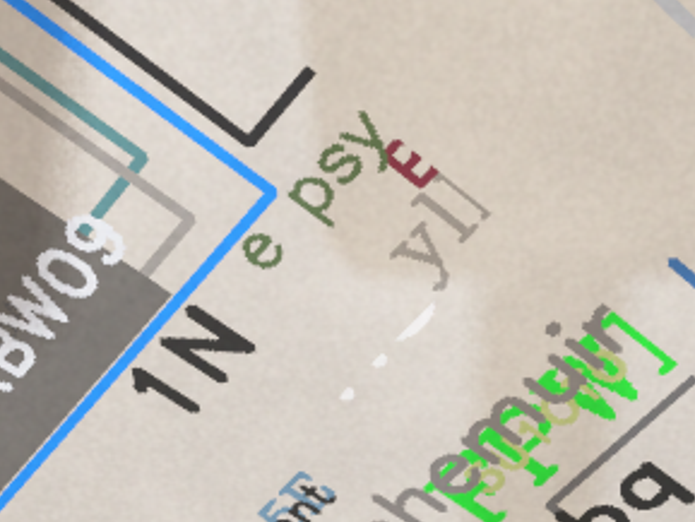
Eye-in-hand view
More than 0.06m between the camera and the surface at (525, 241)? Yes
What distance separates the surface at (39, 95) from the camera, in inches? 4in
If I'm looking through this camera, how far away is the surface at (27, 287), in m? 0.11m
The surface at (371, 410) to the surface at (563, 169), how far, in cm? 3cm
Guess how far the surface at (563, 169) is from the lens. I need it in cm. 10cm
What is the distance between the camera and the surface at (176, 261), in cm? 11cm
